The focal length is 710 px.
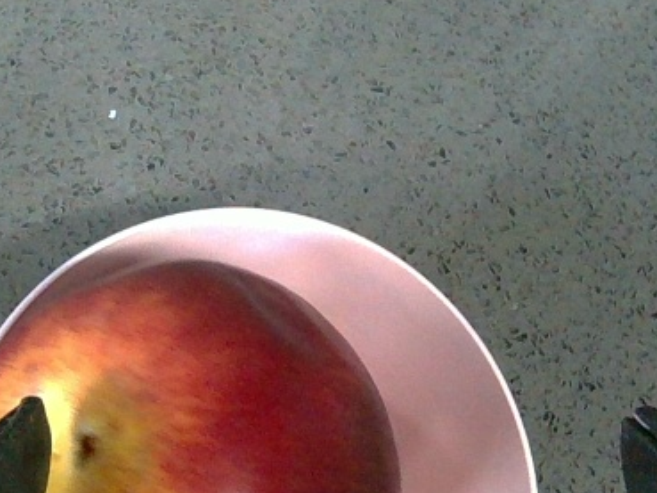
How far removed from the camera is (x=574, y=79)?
10.90 inches

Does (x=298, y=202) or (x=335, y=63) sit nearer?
(x=298, y=202)

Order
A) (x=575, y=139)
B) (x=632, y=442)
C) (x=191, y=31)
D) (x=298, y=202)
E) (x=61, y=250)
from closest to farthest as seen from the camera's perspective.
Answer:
(x=632, y=442) → (x=61, y=250) → (x=298, y=202) → (x=191, y=31) → (x=575, y=139)

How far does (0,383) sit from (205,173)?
0.114 m

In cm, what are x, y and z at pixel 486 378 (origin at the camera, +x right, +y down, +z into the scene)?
(3.4, 2.9, 15.8)

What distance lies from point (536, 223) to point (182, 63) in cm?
12.7

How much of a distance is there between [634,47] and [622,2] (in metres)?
0.024

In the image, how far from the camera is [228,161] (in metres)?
0.218

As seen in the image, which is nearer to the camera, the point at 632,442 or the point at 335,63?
the point at 632,442

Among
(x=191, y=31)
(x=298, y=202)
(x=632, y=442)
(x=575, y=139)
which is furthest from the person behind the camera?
(x=575, y=139)

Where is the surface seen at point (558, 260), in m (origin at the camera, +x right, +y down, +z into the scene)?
(0.073, 0.005, 0.234)

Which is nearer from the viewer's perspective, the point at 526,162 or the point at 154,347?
the point at 154,347

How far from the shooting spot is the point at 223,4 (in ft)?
0.813

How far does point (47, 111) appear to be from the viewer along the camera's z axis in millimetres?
209

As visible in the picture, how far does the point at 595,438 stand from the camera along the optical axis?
0.209 m

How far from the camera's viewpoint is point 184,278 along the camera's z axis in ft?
0.383

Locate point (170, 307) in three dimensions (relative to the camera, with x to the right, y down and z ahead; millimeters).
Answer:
(-25, 10, 111)

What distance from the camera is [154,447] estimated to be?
100mm

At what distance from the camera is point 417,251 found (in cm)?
22.1

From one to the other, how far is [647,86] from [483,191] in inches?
3.77

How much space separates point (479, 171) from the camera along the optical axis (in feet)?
0.797

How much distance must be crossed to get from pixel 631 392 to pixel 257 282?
146 millimetres

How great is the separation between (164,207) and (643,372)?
0.503 feet
